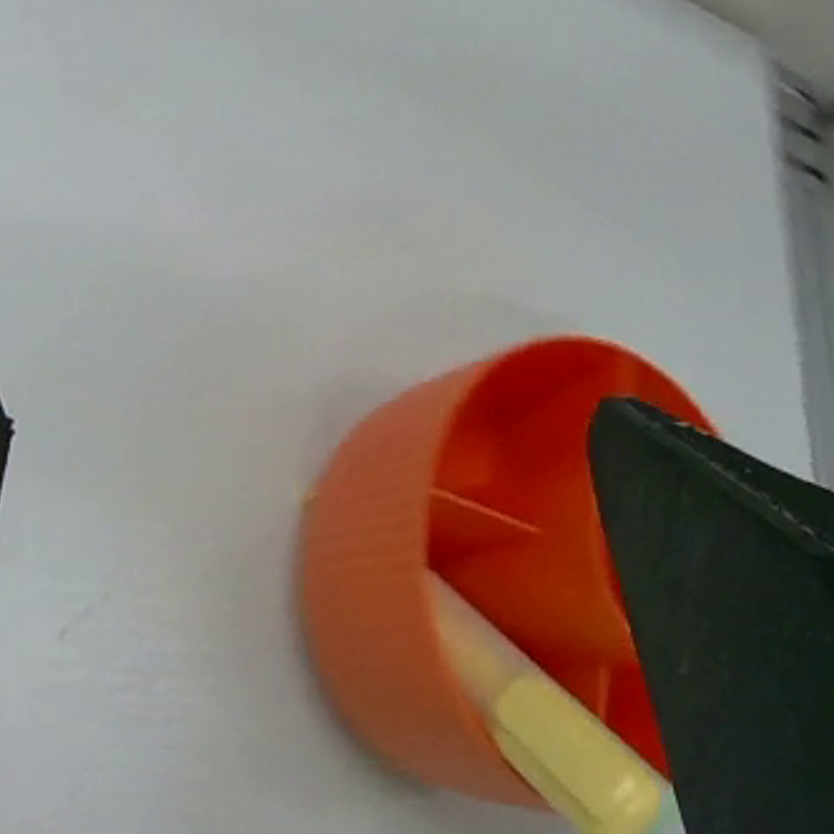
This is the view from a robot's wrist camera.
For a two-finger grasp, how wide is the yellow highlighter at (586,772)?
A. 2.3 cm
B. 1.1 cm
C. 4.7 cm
A. 2.3 cm
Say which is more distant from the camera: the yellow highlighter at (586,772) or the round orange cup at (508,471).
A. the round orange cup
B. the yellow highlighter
A. the round orange cup
